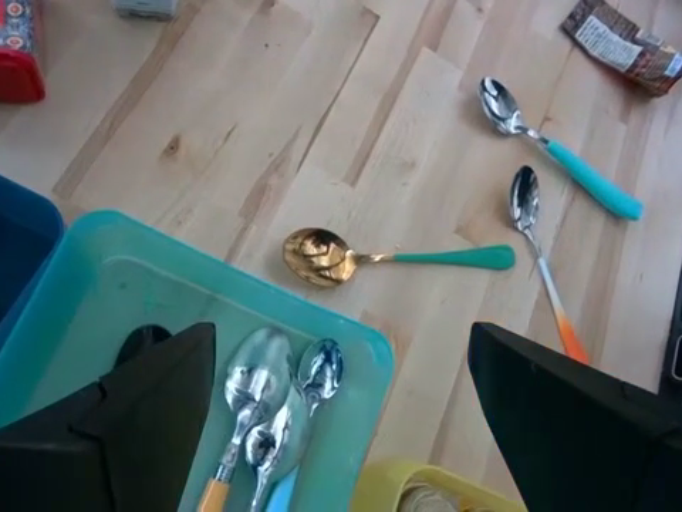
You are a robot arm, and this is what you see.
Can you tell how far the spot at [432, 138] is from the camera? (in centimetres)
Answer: 38.6 cm
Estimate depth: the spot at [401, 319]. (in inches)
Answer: 13.5 in
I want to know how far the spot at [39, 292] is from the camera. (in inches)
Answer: 8.0 in
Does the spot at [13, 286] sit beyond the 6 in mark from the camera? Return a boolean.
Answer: true
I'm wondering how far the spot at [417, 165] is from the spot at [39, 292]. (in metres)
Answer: 0.279 m
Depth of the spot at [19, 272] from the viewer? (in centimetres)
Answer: 25.6 cm
